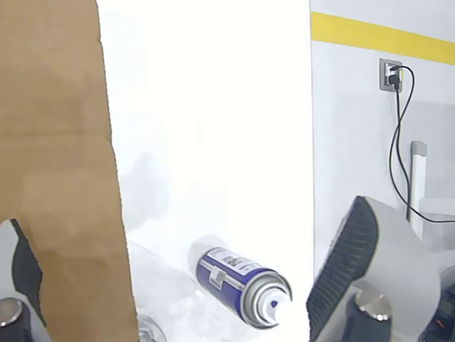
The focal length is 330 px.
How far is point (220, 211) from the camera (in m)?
0.317
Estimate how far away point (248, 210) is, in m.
0.328
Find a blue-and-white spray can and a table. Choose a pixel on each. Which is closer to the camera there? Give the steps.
Blue-and-white spray can: at (242, 284), depth ≈ 23.3 cm
Table: at (207, 35), depth ≈ 30.1 cm
Depths: 23.3 < 30.1
Closer to the camera: blue-and-white spray can
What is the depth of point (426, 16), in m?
1.286
